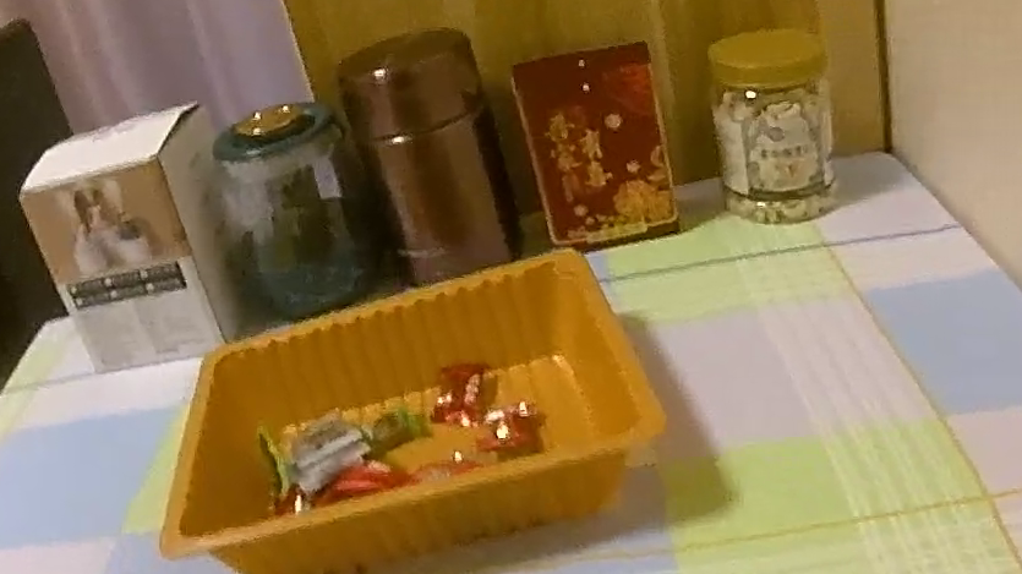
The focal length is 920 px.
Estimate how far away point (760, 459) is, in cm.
50.9
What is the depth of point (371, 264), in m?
0.77
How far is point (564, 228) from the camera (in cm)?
73.6
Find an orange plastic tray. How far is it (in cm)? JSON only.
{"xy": [557, 348], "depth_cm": 63.7}
